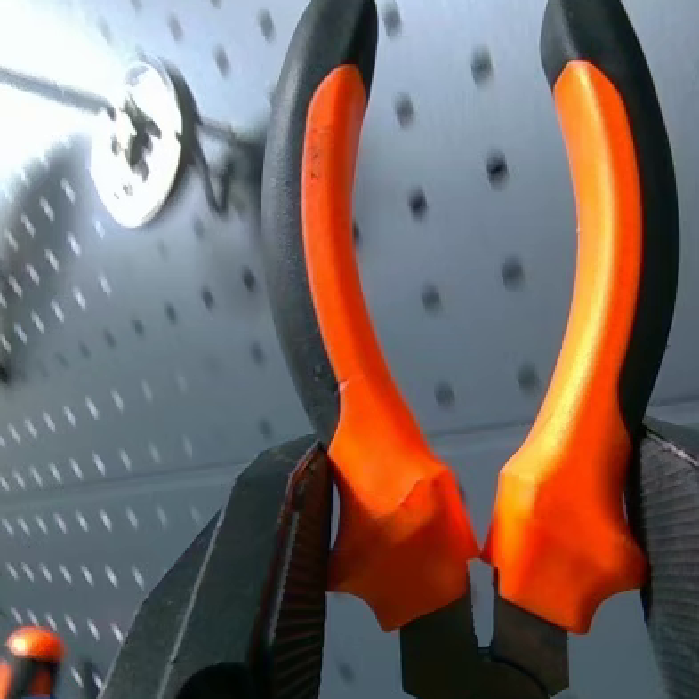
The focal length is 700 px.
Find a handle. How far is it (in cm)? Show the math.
Pixel: (406, 543)
Endpoints: (298, 25), (409, 620)
Size in the image = sqrt((409 - 298)**2 + (620 - 25)**2) = 605 px
Real size ~ 7.7 cm
Depth = focal length * real size / size in the image = 700 * 7.7 / 605 = 8.9 cm
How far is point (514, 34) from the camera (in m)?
0.150
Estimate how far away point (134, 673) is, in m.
0.062
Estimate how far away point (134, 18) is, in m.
0.238
